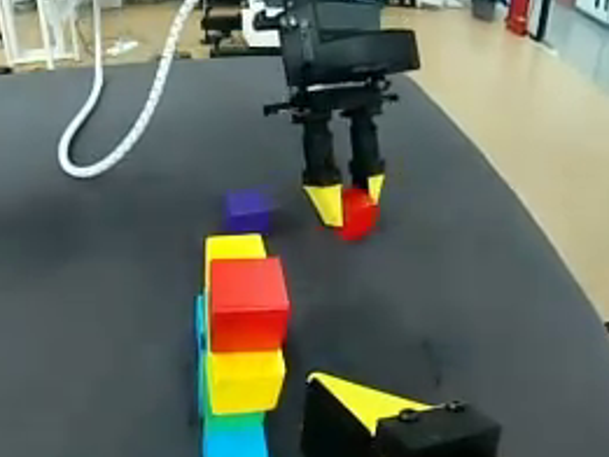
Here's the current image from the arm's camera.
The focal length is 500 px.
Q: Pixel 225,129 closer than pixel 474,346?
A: No
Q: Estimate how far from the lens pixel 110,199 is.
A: About 41.6 cm
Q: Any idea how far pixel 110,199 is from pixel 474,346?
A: About 32.9 cm
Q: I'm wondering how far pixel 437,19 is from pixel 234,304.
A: About 431.7 cm
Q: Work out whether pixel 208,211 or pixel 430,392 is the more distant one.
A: Pixel 208,211
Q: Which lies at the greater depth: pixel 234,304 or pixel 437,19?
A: Pixel 437,19
